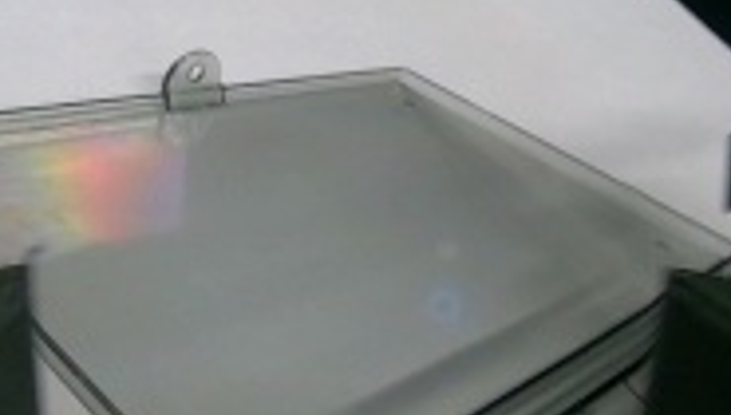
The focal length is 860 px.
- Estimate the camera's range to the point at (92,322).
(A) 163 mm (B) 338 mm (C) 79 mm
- (A) 163 mm
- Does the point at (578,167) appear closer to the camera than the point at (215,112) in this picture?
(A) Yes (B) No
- (B) No
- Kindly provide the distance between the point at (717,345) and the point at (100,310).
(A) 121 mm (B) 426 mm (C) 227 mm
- (A) 121 mm
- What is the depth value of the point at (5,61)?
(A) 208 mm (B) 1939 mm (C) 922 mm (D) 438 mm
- (A) 208 mm
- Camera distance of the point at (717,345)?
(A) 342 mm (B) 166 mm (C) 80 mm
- (C) 80 mm
